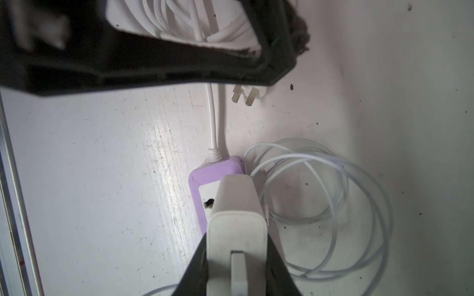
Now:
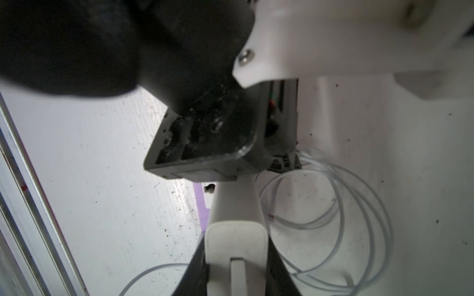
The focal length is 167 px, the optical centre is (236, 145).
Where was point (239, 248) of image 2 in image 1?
moved
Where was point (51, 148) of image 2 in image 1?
[52, 229]
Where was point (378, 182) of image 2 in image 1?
[356, 279]
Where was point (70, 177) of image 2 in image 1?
[64, 256]
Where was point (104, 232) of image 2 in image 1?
out of view
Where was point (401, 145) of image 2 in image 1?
[374, 244]
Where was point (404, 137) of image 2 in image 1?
[376, 235]
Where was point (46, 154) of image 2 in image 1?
[46, 234]
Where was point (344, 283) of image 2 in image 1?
out of view
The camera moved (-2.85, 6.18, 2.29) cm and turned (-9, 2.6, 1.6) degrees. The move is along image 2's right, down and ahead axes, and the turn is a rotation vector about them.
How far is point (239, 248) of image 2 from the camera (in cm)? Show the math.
Match in image 1: it moved, so can't triangulate
Estimated depth: about 7.1 cm
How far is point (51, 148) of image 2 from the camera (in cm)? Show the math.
Match in image 1: (52, 229)
Lens distortion: small, but non-square pixels can throw off triangulation
Estimated depth: about 16.7 cm
